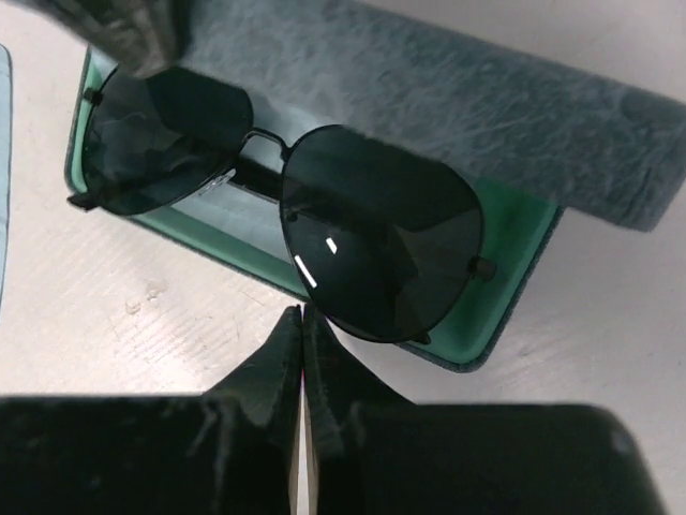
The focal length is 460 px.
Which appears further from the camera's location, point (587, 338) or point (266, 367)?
point (587, 338)

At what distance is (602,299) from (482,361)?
1.55 inches

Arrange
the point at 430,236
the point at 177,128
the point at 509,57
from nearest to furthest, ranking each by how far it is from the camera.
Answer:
1. the point at 509,57
2. the point at 430,236
3. the point at 177,128

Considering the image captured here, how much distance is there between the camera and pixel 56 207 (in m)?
0.18

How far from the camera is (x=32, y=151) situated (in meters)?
0.18

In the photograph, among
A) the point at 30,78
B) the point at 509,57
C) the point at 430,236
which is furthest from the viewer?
the point at 30,78

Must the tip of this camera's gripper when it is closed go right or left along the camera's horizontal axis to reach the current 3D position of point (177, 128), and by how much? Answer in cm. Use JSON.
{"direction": "left", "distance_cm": 3.7}

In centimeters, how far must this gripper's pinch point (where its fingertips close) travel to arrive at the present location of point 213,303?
4.3

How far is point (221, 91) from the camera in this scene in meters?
0.14

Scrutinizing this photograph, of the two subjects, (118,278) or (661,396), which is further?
(118,278)

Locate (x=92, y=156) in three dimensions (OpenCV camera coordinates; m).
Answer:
(-0.084, -0.034, 0.145)

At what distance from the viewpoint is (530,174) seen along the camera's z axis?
0.08 m

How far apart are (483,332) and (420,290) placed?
34mm

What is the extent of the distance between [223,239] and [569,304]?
116mm

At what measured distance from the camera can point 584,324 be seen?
146 millimetres

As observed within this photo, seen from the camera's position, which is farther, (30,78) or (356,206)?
(30,78)

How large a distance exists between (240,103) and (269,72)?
0.204 feet

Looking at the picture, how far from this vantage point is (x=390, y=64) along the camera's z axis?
0.263 ft

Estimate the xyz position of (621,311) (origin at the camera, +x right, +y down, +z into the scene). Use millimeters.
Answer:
(82, 16, 143)

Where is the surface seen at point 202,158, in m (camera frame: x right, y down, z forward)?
(-0.046, -0.032, 0.144)

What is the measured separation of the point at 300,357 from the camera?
0.324 feet

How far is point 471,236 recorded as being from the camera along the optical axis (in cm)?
12.1

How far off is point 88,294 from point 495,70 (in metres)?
0.18

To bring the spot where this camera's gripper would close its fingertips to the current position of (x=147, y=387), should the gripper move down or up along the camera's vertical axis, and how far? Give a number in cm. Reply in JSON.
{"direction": "down", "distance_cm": 3.9}

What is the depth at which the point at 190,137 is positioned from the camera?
0.14 metres

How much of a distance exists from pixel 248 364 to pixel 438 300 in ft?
0.18

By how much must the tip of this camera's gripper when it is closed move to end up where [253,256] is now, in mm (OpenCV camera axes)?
(-16, -18, 14)
